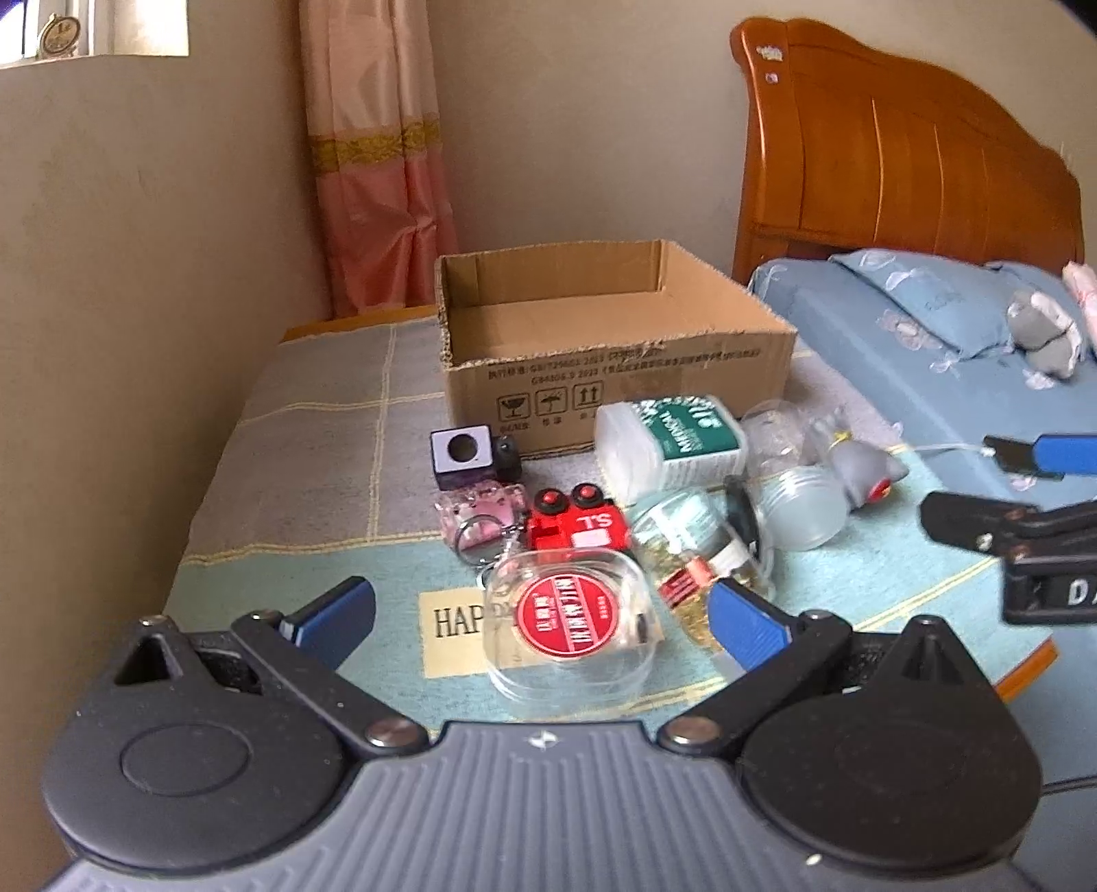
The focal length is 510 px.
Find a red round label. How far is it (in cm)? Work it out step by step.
Pixel: (565, 615)
Opposite edges: (515, 615), (618, 615)
Span in the image = 618 - 515 = 103 px
Actual span: about 4.4 cm
Depth = focal length * actual span / span in the image = 510 * 4.4 / 103 = 21.8 cm
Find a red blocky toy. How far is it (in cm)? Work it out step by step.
Pixel: (588, 519)
Opposite edges: (530, 516), (623, 517)
Span in the image = sqrt((623 - 530)^2 + (517 - 516)^2) = 93 px
Actual span: about 5.0 cm
Depth = focal length * actual span / span in the image = 510 * 5.0 / 93 = 27.4 cm
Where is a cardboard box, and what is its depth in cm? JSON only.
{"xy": [550, 333], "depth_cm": 45.8}
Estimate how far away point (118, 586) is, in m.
0.26
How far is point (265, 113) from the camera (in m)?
0.51
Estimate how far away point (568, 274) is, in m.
0.52
